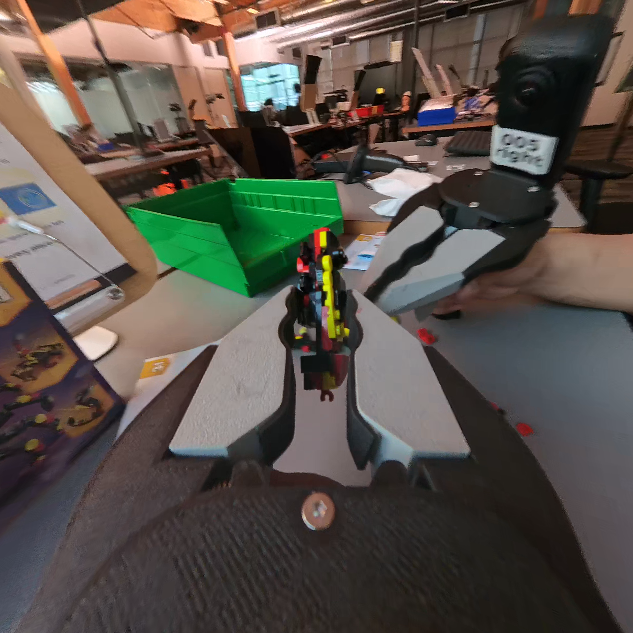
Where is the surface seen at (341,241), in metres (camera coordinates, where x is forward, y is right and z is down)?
(0.496, 0.045, -0.135)

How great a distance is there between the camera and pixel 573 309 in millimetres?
274

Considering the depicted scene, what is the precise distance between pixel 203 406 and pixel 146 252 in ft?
1.01

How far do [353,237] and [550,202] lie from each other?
0.34 m

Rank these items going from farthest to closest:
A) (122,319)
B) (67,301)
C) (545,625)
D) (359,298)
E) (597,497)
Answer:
(122,319) > (67,301) > (597,497) > (359,298) > (545,625)

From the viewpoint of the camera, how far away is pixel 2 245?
0.23 m

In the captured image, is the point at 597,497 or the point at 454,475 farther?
the point at 597,497

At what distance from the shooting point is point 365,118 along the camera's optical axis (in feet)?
14.34

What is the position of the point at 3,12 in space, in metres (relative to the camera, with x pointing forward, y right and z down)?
(4.277, -4.699, -4.587)

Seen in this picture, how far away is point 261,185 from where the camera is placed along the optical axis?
1.733 ft

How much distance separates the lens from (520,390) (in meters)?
0.21

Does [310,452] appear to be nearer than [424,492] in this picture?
No

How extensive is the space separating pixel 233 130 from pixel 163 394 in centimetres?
92.6

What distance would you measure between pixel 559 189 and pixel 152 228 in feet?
2.33

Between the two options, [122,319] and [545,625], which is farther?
[122,319]

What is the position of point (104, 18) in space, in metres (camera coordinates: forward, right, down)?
(4.987, -3.750, -5.276)

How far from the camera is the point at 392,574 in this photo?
4.3 cm

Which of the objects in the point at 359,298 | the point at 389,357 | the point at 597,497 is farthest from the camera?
the point at 597,497

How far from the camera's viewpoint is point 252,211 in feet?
1.86

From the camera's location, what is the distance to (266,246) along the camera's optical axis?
0.51 metres

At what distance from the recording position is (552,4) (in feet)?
12.52

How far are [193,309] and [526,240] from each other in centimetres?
35.1

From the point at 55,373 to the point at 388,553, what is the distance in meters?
0.23
